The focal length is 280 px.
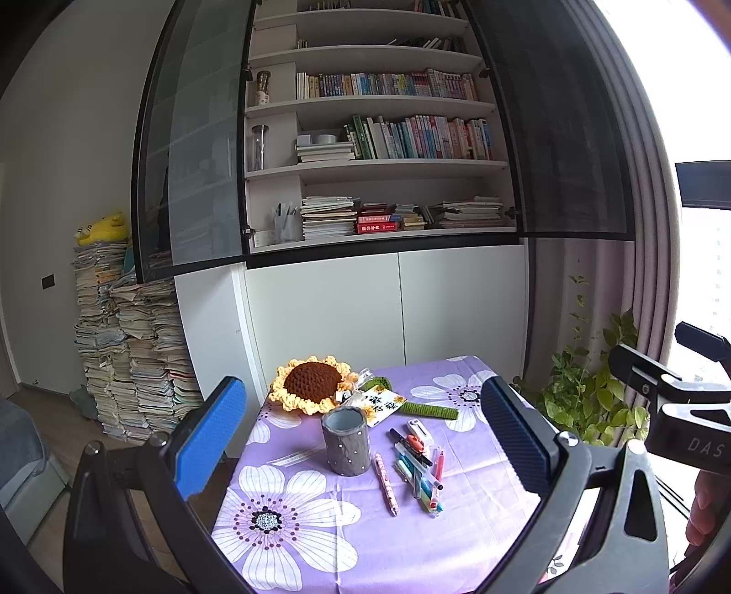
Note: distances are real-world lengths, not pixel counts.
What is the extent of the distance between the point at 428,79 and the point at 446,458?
53.48 inches

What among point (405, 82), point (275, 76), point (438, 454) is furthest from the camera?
point (405, 82)

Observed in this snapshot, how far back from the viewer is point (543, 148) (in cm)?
73.8

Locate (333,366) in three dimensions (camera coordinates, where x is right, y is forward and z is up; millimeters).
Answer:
(-85, 685, -169)

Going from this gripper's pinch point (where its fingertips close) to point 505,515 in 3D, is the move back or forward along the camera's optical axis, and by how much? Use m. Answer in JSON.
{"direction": "forward", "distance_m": 0.124}

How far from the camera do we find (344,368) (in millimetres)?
665

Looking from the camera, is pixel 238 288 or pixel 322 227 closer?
pixel 238 288

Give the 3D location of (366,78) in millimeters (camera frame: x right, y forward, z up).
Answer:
(-3, 927, 939)

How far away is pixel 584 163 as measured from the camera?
22.94 inches

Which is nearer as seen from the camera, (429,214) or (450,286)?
(450,286)

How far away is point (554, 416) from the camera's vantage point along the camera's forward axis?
0.562m

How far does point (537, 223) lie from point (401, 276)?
562mm

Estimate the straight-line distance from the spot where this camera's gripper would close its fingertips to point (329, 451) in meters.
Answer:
0.326

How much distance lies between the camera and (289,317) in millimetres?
914

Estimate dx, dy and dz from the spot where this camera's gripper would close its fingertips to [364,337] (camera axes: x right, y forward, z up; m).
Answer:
(-0.010, 0.824, -0.098)

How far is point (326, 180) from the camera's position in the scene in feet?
3.513

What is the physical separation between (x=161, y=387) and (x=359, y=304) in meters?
0.949

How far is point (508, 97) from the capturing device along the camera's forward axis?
0.818 metres

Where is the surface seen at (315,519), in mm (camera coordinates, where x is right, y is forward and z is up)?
(-72, 291, -303)

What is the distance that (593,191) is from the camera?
0.581m

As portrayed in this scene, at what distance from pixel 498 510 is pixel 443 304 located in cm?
75.2

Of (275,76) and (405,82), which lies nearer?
(275,76)

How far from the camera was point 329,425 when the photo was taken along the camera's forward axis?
401 millimetres

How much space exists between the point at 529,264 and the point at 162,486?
1.186m

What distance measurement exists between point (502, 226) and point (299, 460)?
3.535 feet

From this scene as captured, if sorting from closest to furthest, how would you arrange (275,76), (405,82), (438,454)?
(438,454) → (275,76) → (405,82)

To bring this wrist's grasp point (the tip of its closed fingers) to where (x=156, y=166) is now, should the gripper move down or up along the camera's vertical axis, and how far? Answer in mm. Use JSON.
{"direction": "up", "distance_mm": 297}
